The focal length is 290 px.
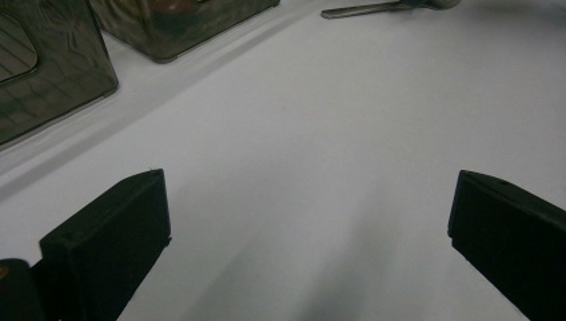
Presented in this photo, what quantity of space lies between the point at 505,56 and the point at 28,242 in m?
0.375

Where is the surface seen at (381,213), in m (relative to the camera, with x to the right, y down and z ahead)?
(0.052, 0.028, 0.150)

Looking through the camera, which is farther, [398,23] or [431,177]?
[398,23]

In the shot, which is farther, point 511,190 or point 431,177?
point 431,177

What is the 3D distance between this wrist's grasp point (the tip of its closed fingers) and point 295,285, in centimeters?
4.9

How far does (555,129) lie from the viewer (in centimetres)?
21.0

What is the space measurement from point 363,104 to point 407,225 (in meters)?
0.092

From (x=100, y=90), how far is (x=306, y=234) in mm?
153

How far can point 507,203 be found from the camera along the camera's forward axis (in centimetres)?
6.5

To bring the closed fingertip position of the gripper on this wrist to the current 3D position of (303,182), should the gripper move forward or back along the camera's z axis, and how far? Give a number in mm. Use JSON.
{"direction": "forward", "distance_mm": 45}

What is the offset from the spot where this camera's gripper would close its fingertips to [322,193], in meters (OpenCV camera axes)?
(0.011, 0.011, 0.042)

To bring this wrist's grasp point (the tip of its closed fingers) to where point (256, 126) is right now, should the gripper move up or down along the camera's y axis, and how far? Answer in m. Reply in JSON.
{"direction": "up", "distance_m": 0.027}

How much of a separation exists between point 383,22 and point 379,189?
0.205m

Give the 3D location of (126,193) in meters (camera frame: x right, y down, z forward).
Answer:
(-0.040, 0.009, 0.074)

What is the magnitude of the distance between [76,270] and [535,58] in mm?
376

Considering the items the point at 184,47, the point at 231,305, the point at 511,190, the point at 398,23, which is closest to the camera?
the point at 511,190

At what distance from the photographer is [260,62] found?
22.4cm

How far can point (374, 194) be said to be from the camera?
6.19 inches

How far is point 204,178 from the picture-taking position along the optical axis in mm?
153

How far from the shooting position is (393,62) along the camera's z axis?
243mm

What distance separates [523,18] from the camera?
0.329 m

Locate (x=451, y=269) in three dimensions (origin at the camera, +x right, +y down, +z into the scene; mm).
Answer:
(80, 52, 135)

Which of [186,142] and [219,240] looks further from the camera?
[186,142]

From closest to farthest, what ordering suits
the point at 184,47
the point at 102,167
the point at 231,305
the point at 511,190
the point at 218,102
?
1. the point at 511,190
2. the point at 231,305
3. the point at 102,167
4. the point at 218,102
5. the point at 184,47

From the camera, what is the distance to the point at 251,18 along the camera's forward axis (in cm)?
26.5

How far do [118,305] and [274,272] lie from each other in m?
0.070

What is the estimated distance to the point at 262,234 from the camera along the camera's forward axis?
13.7 cm
